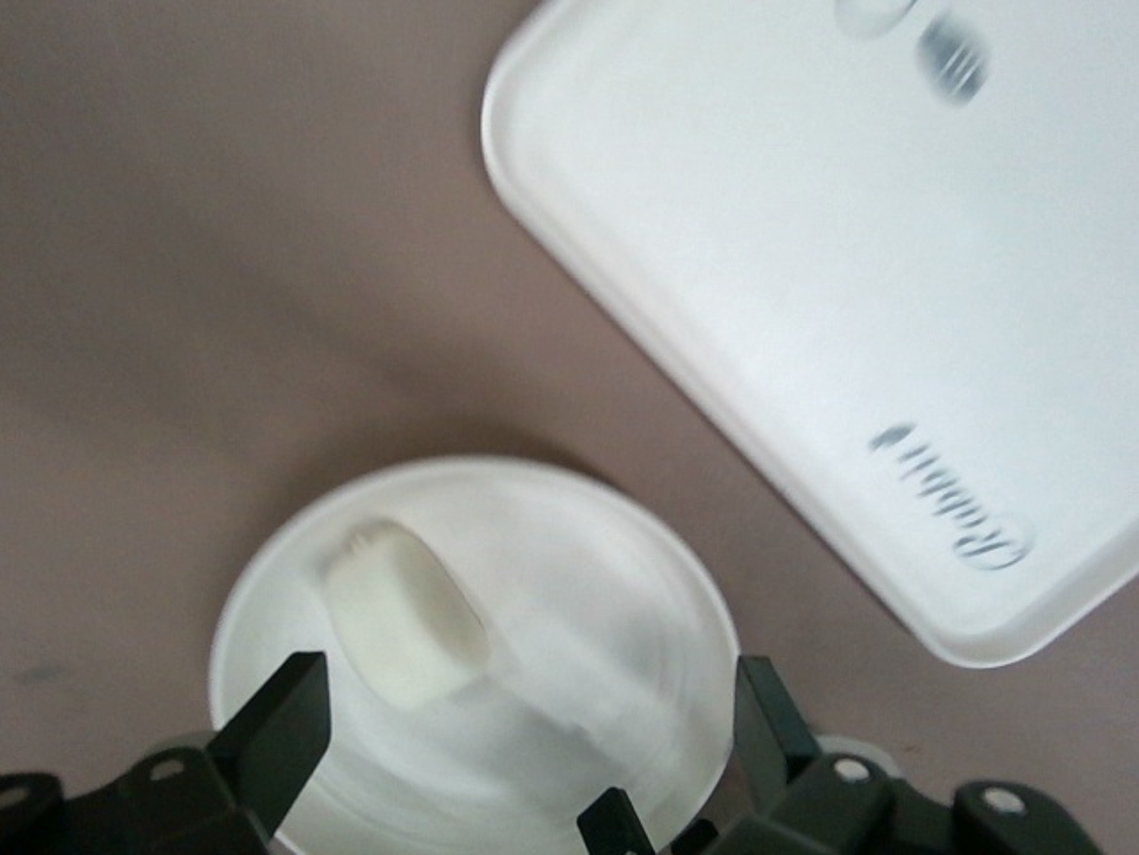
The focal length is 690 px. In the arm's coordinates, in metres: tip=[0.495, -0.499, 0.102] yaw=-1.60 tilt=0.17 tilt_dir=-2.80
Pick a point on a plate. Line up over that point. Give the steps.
Plate: pixel (602, 693)
Going straight down, the gripper lands at: (530, 533)
Gap right in the image: about 0.026 m
Gap up in the image: about -0.074 m
Image right, in the arm's axes = (cos(yaw), sin(yaw)) = (cos(-1.60), sin(-1.60)) = (-0.029, -1.000)
Image up, in the arm's axes = (-sin(yaw), cos(yaw)) = (1.000, -0.029)
Move = gap right * image right + gap up * image up = 0.026 * (-0.029, -1.000) + (-0.074) * (1.000, -0.029) = (-0.075, -0.024) m
New position = tip + move = (0.495, -0.499) + (-0.075, -0.024) = (0.420, -0.523) m
Length of the move = sqrt((-0.075)^2 + (-0.024)^2) = 0.079 m
Lined up to begin with (within 0.02 m)? 0.079 >= 0.02, so no
